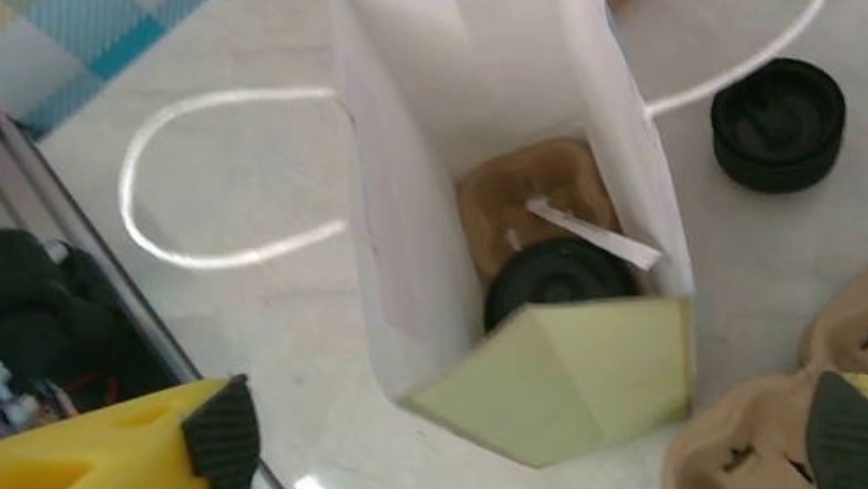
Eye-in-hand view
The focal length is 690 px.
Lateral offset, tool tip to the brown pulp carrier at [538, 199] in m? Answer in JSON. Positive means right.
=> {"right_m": 0.010}
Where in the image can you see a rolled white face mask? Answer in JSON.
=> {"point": null}
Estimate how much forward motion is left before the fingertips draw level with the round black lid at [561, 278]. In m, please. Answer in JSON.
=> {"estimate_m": 0.243}
